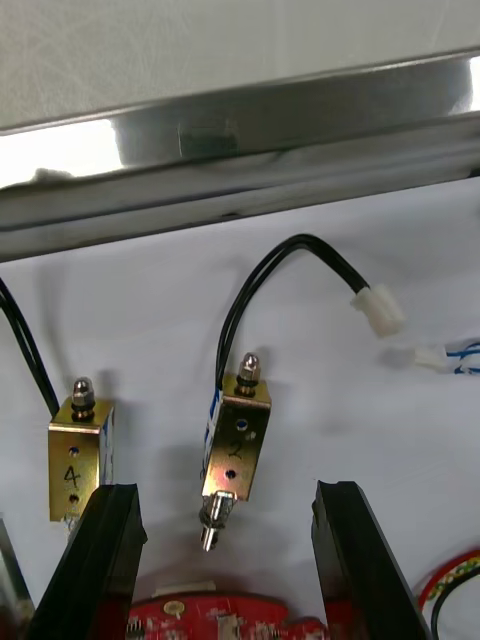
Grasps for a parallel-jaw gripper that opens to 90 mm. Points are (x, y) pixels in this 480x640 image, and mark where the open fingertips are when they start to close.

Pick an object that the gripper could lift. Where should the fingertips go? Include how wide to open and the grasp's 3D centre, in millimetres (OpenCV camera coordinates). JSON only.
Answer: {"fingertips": [[166, 441], [289, 459]], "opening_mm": 37, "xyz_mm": [0, 41, 115]}

